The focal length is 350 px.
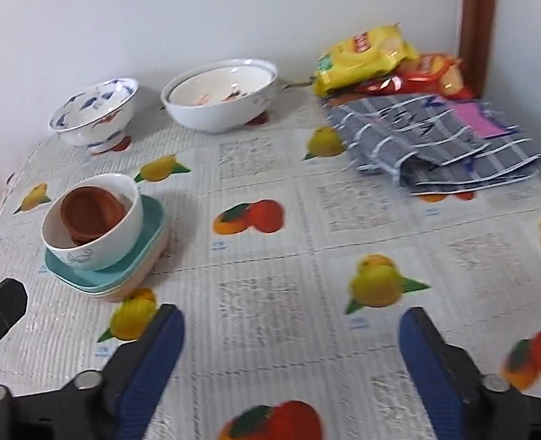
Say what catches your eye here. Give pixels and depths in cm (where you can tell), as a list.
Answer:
- table (313, 286): 33.6 cm
- wide white bowl (220, 95)
- blue-patterned footed bowl (94, 117)

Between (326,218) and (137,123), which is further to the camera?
(137,123)

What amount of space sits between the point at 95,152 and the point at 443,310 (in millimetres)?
595

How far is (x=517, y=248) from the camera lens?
12.84 inches

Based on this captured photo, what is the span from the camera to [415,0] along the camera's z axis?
57.1 cm

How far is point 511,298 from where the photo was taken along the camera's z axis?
286 mm

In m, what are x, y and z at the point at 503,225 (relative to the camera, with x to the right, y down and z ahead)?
(0.276, 0.007, 0.351)

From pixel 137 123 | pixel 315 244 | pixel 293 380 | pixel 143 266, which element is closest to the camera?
pixel 293 380

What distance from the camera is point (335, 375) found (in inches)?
10.62

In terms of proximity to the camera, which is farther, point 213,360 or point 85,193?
point 85,193

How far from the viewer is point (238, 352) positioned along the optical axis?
0.966 feet

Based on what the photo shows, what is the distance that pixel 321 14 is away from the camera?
58.7 centimetres

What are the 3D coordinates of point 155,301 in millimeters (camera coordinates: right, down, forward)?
(-120, 83, 344)

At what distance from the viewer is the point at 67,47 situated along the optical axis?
0.56m

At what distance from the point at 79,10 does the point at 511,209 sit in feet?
2.60

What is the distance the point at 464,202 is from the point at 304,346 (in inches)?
10.41

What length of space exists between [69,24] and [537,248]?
846 mm

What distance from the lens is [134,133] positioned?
1.968 feet
